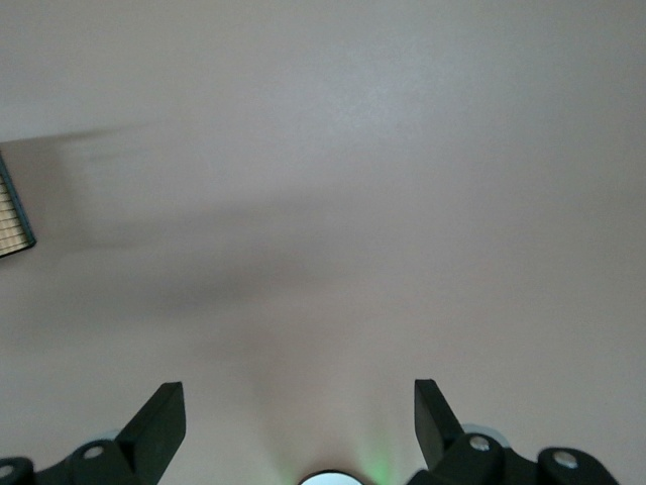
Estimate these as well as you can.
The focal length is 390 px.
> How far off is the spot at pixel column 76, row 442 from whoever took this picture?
Approx. 68.6 centimeters.
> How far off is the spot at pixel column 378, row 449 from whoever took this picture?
Approx. 70.8 centimeters.
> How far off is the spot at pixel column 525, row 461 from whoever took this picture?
Approx. 10.4 centimeters.
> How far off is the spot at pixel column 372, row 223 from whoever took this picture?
Approx. 60.6 centimeters.
